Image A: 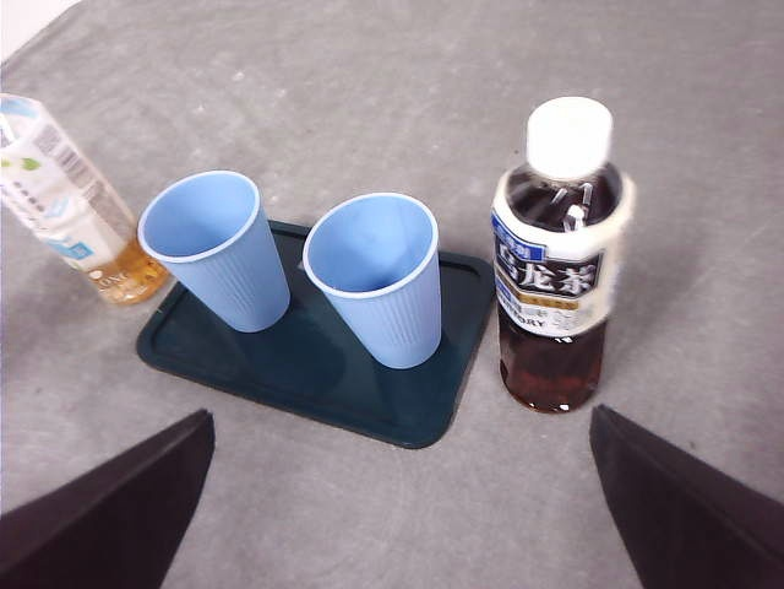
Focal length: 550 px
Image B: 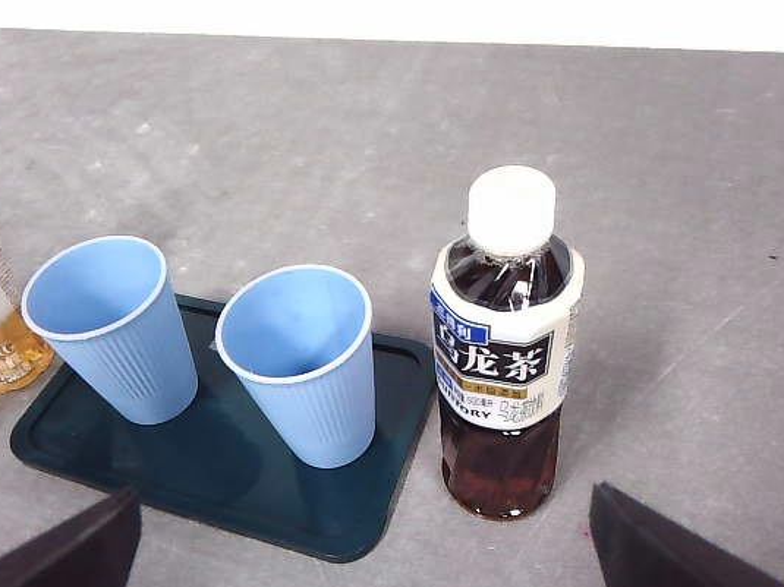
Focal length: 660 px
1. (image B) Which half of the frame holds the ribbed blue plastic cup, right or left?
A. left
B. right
A
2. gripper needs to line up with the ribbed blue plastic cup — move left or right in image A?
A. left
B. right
A
